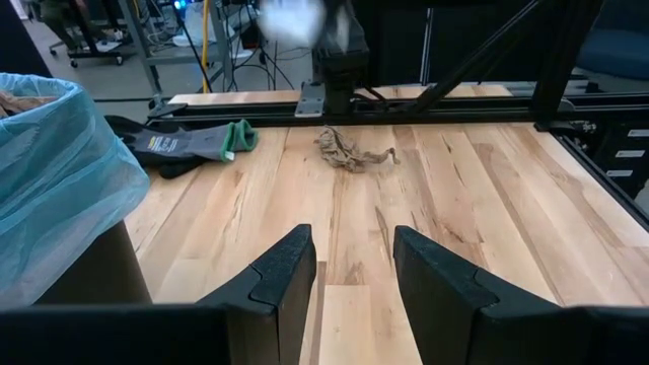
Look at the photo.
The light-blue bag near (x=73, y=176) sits 151 millimetres from the gripper's fingertips.
